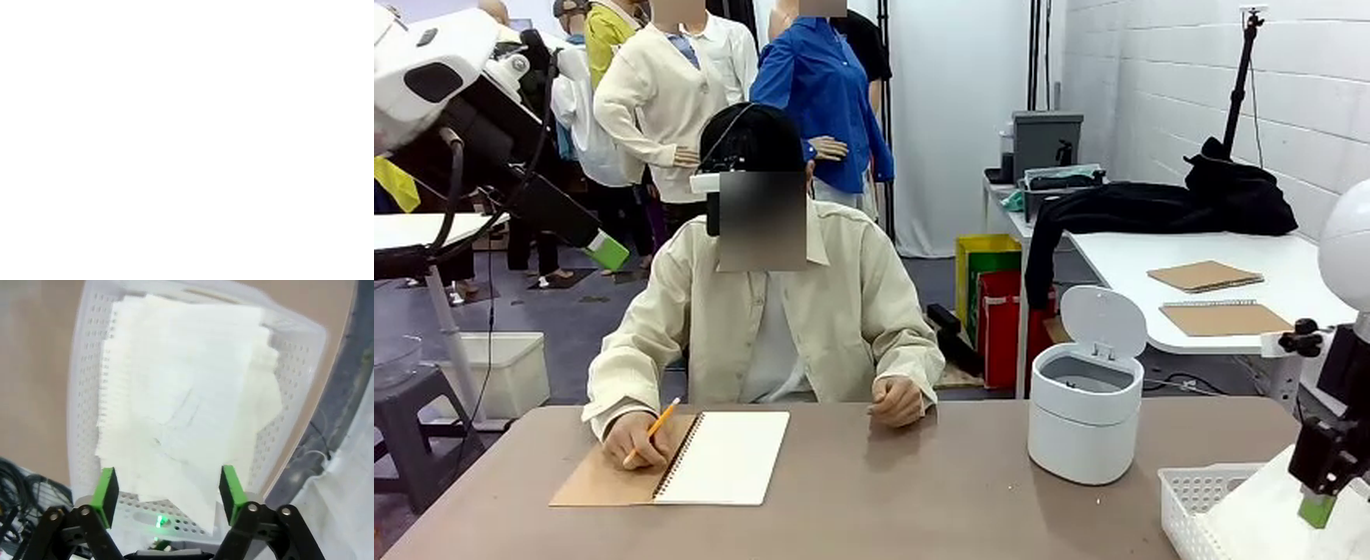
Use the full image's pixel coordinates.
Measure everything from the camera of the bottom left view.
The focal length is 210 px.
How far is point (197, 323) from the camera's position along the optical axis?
7.92 inches

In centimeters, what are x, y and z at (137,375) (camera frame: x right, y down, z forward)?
(-5.5, -5.5, 22.4)

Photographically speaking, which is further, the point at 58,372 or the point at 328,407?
the point at 328,407

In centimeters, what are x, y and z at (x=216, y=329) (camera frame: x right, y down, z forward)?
(2.9, -10.0, 20.4)

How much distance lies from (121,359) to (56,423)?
15.3cm

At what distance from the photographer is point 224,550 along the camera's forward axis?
0.075 metres

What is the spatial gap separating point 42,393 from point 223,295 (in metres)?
0.267

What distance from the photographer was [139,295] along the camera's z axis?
19.1cm

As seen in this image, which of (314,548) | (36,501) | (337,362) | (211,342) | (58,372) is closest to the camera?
(314,548)

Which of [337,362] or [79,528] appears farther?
[337,362]

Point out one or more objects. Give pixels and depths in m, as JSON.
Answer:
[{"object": "white lattice tray", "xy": [88, 350], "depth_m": 0.178}]

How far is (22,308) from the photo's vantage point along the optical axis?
0.654ft

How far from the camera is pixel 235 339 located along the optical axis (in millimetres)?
208

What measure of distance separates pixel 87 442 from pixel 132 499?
0.115 m

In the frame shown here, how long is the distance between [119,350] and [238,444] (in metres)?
0.172

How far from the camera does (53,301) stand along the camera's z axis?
0.200 metres

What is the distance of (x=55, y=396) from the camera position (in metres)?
0.257

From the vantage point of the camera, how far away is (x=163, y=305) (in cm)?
19.1
